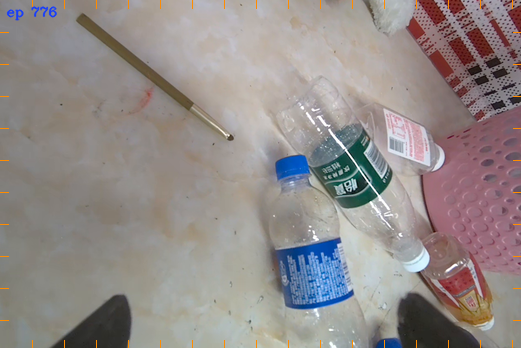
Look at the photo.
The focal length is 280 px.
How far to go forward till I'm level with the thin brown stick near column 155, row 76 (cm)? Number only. 16.6
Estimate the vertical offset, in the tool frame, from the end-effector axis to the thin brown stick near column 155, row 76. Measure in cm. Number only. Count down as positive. -3.8
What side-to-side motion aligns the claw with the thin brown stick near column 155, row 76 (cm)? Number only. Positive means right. -8.8
